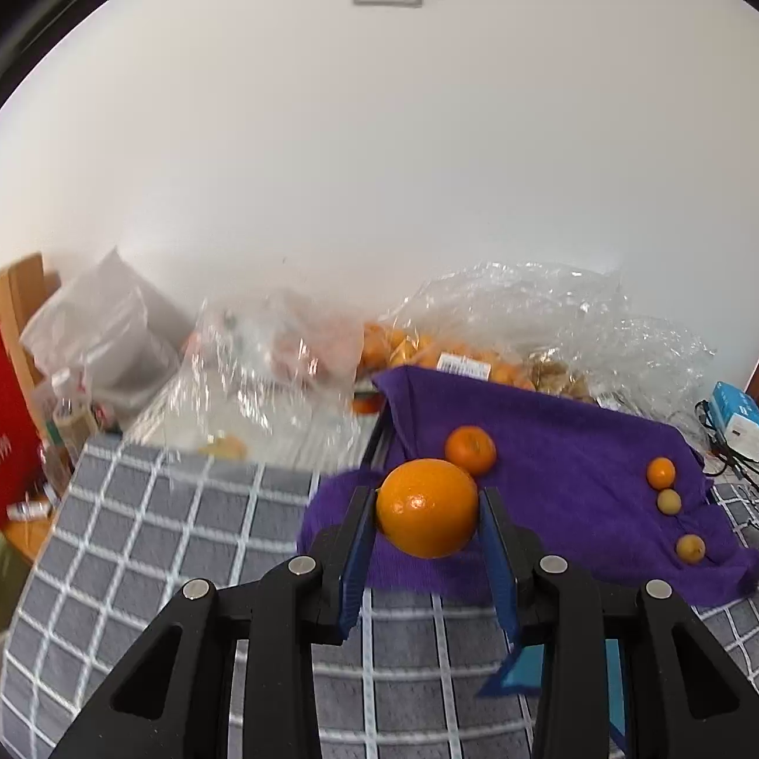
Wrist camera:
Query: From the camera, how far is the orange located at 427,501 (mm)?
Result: The camera is 101 mm from the orange located at 427,501.
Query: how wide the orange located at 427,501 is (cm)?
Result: Around 3 cm, I'd say.
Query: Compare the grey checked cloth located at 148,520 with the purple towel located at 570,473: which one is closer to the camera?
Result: The grey checked cloth, I think.
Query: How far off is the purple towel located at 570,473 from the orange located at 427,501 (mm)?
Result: My estimate is 244 mm.
